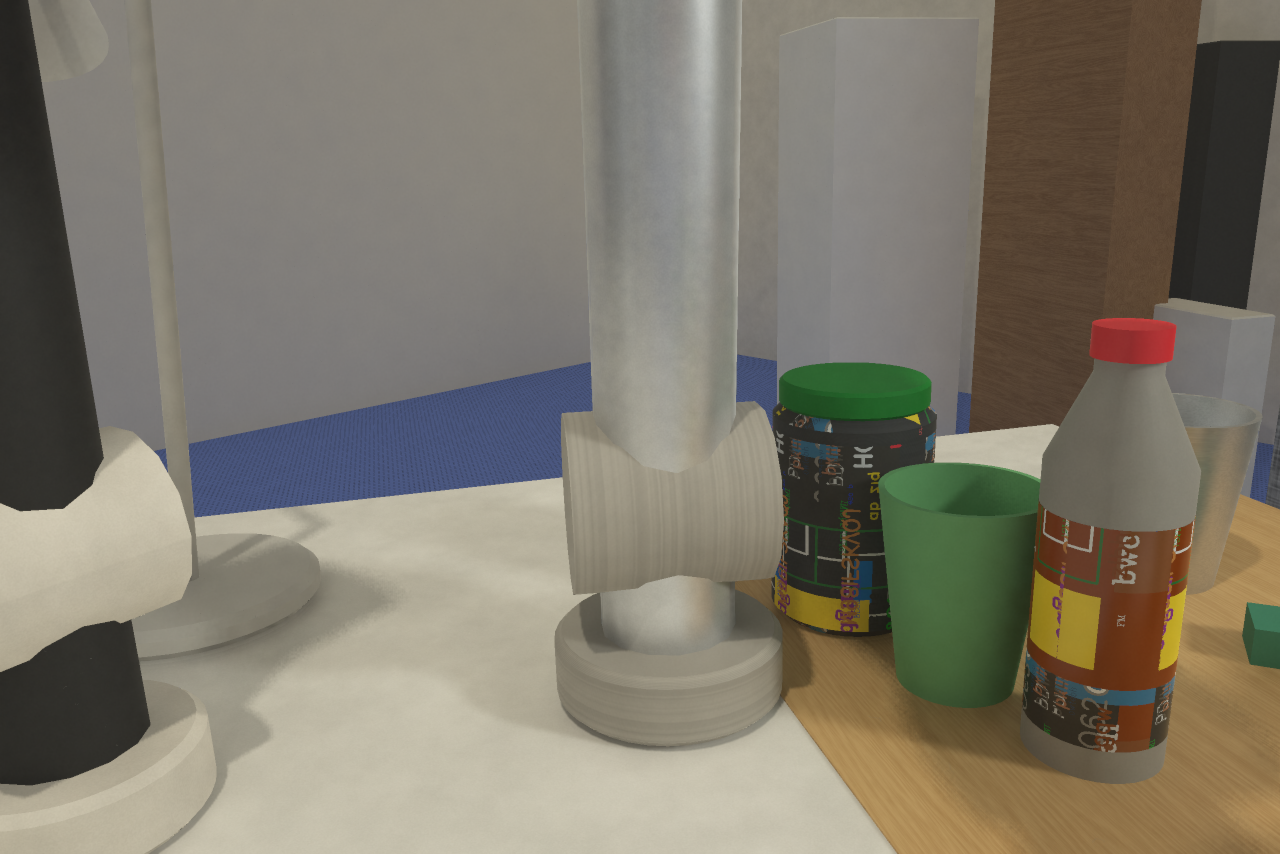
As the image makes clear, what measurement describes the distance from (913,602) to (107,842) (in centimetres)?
35.1

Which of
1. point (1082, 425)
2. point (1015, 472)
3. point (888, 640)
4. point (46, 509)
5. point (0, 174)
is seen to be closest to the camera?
point (0, 174)

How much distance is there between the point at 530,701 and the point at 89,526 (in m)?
0.219

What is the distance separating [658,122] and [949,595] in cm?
24.7

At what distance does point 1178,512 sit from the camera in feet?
1.257

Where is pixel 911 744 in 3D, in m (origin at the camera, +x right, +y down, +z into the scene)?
(0.122, 0.143, 0.445)

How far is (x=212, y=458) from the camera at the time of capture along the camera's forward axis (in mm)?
3158

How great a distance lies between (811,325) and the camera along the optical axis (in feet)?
9.905

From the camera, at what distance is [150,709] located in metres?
0.429

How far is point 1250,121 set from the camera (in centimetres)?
278.1

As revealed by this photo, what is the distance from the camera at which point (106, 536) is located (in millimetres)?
372

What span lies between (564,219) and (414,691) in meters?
3.858

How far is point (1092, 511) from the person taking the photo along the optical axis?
389 mm

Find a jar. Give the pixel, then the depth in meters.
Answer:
[838, 487], 0.517 meters

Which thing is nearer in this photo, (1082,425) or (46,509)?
(46,509)

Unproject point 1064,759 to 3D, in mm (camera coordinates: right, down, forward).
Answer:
(180, 141, 419)

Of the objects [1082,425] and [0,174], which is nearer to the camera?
[0,174]

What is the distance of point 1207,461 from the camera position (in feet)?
1.801
